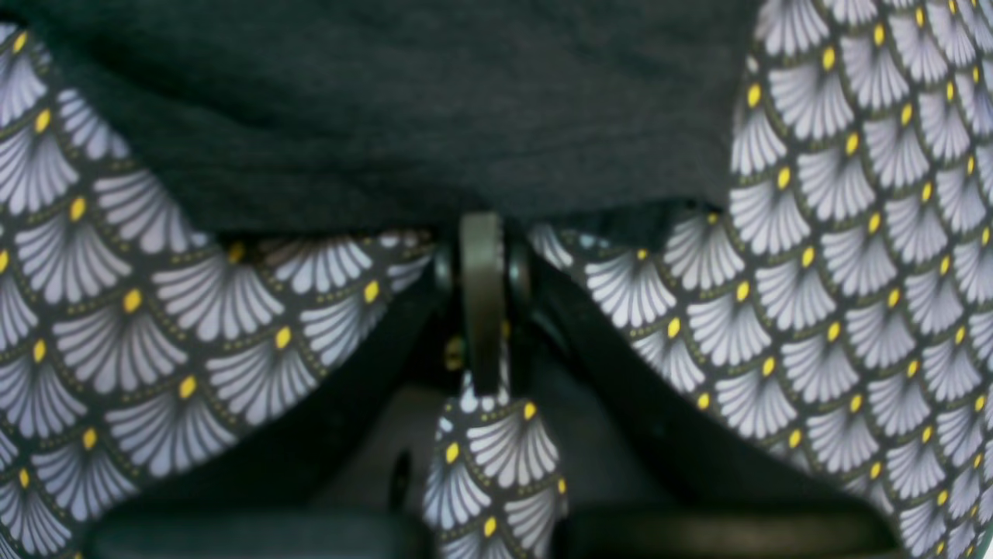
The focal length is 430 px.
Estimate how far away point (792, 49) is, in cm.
13.7
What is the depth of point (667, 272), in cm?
13.8
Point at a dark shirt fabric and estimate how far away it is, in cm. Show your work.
Position in the image: (322, 117)
Opposite edges: (108, 119), (730, 119)
Span in the image = 730 - 108 = 622 px
Real span ≈ 17.1 cm
Distance = focal length * real span / span in the image = 430 * 17.1 / 622 = 11.8 cm
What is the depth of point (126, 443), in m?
0.12
